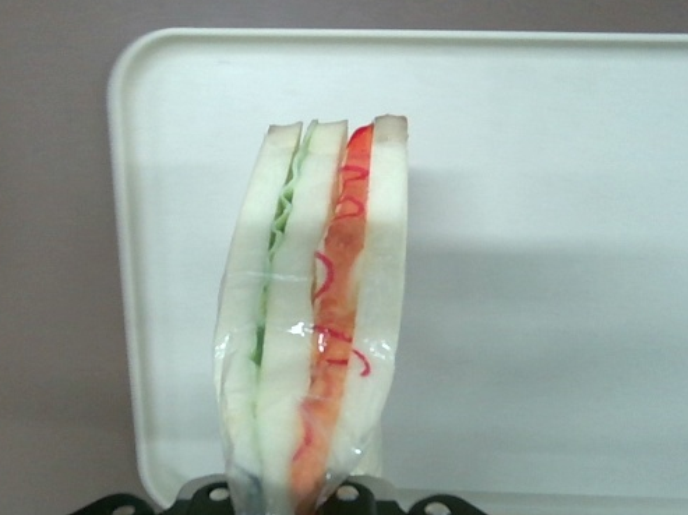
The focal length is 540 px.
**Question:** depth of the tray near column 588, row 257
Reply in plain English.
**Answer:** From where the picture was taken, the tray near column 588, row 257 is about 281 mm away.

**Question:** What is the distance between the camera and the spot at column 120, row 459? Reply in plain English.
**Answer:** The spot at column 120, row 459 sits 315 mm from the camera.

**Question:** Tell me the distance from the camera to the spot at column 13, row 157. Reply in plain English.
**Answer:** The camera's distance to the spot at column 13, row 157 comes out to 282 mm.

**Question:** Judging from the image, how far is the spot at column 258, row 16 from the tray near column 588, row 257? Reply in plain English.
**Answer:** In the real scene, the spot at column 258, row 16 and the tray near column 588, row 257 are separated by 205 mm, point to point.

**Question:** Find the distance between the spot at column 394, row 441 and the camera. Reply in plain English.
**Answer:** The scene depth at the spot at column 394, row 441 is 306 mm.

